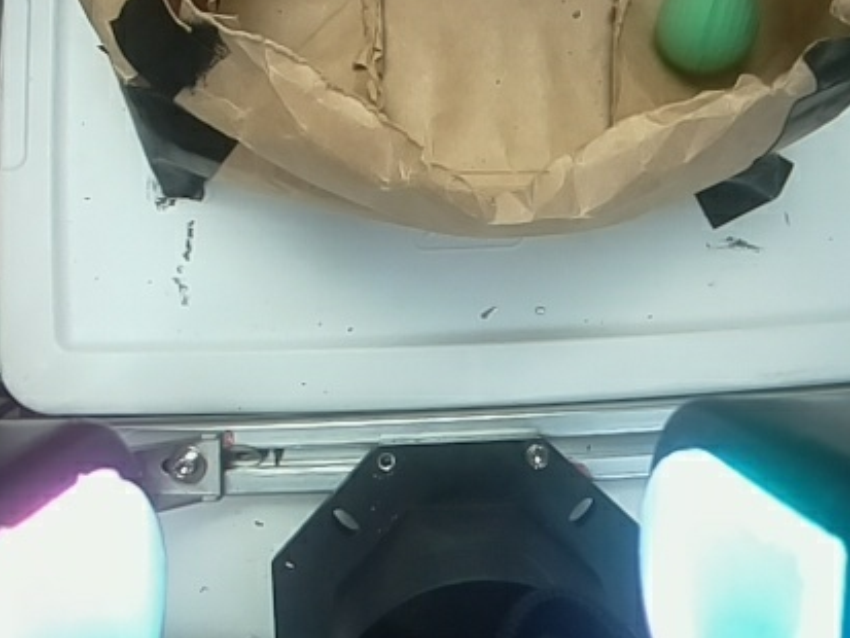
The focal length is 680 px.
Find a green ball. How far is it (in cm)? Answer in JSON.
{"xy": [709, 23], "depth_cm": 28.4}
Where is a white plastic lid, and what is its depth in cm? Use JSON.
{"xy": [468, 307], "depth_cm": 29.8}
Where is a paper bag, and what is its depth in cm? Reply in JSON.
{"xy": [365, 143], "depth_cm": 18.5}
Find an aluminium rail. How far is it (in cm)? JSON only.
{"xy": [427, 424], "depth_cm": 29.7}
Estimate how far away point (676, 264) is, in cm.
29.8
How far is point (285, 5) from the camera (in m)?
0.305
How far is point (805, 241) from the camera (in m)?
0.298
